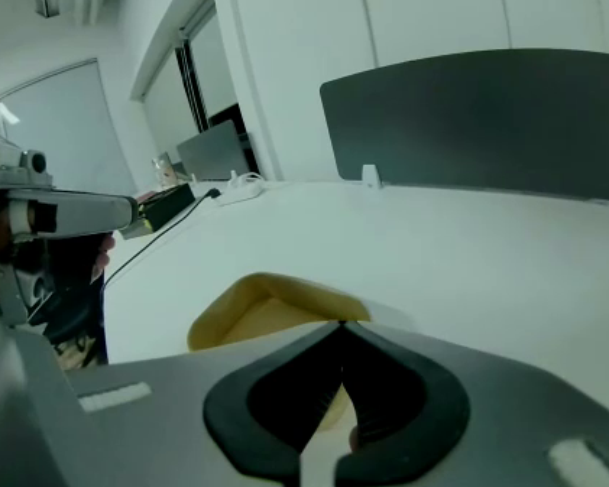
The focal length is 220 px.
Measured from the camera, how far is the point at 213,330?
23.5 centimetres

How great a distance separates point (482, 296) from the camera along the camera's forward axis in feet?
0.599

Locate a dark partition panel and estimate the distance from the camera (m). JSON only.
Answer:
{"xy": [520, 125], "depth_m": 0.208}

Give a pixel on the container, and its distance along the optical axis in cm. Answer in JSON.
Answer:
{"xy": [248, 309], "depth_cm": 26.6}

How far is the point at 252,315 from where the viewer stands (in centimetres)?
26.2

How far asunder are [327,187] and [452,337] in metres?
0.470

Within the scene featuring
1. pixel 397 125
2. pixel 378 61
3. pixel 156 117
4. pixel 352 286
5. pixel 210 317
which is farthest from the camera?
pixel 156 117

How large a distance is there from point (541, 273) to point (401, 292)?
0.172 m

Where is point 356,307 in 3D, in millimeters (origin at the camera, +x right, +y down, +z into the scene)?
(45, 58, 190)

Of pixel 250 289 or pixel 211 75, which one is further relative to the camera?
pixel 211 75

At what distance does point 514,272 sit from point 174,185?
1.419 meters

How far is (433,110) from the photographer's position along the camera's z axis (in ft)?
0.961

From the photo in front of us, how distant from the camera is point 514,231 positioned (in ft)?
0.738

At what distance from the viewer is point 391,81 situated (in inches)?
12.15

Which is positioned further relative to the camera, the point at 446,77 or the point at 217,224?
the point at 217,224

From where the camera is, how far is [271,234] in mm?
433

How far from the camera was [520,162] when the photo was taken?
240 millimetres

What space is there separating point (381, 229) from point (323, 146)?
415 millimetres

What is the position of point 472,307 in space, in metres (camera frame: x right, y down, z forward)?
(0.166, 0.070, 0.180)
